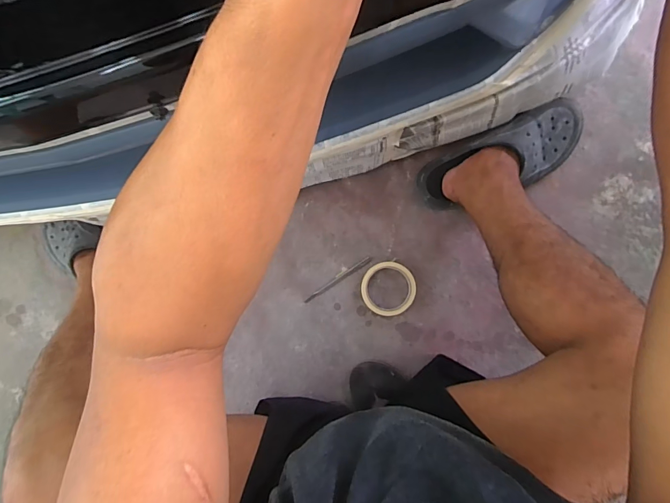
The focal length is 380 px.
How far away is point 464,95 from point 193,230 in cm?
46.0

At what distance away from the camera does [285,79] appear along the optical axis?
0.476 ft

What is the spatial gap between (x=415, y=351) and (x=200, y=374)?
0.523 meters

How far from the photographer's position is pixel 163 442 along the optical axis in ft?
0.634

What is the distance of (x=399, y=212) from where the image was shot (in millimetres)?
711

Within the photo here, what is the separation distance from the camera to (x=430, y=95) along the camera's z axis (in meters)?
0.513

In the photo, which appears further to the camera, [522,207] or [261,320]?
[261,320]

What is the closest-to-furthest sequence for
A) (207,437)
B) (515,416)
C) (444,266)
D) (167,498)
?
(167,498) < (207,437) < (515,416) < (444,266)

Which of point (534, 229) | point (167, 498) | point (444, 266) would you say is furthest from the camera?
point (444, 266)

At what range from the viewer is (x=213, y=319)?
0.221m

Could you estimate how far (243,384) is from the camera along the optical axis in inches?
27.78

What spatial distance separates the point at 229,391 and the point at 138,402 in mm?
549

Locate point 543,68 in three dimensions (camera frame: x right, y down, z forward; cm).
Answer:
(29.6, -25.9, 53.9)

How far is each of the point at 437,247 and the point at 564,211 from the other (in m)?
0.240

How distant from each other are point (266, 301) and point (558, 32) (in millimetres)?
615

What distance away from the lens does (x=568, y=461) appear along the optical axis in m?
0.397

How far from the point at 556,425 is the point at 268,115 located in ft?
1.417

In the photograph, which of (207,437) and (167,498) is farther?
(207,437)

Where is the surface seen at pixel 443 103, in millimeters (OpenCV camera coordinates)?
(147, -201, 517)

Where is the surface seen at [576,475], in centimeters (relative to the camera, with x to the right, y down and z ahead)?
(25.0, 23.2, 39.3)

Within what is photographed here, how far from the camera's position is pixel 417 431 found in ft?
1.049

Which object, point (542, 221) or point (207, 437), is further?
point (542, 221)

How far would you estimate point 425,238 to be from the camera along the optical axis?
700 millimetres
